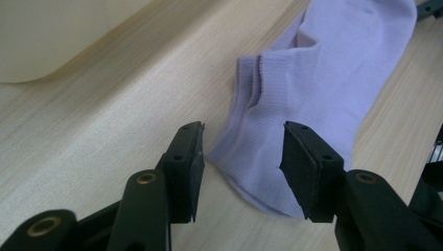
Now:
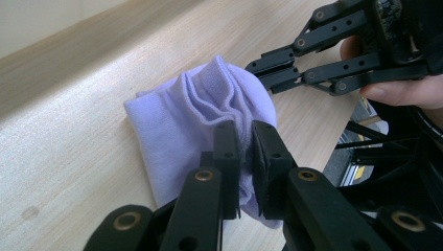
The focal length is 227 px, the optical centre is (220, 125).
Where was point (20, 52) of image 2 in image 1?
[146, 20]
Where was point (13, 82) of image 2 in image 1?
[144, 45]
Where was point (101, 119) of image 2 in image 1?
[217, 75]
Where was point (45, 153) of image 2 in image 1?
[177, 107]
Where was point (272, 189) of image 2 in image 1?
on the gripper
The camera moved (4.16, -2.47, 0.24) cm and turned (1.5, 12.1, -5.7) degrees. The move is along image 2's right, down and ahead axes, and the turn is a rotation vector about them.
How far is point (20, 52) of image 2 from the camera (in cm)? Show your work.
Match in image 1: (146, 20)
Lens distortion: small
Without the rotation = (146, 20) rotated by (-1.5, -12.1, 5.7) degrees = (102, 8)
Disparity in x = 102 − 20 = 82 px
Pixels from centre = 102 − 220 = -118 px
Depth = (focal length × move right − pixels from centre × move ahead) / disparity = (227 × 4.16 − (-118) × 0.24) / 82 = (944.32 − (-28.32)) / 82 = 972.64 / 82 = 11.9 cm
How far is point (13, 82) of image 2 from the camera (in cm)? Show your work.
Match in image 1: (144, 45)
Lens distortion: small
Without the rotation = (144, 45) rotated by (-1.5, -12.1, 5.7) degrees = (96, 34)
Disparity in x = 96 − 13 = 83 px
Pixels from centre = 96 − 220 = -124 px
Depth = (focal length × move right − pixels from centre × move ahead) / disparity = (227 × 4.16 − (-124) × 0.24) / 83 = (944.32 − (-29.76)) / 83 = 974.08 / 83 = 11.7 cm
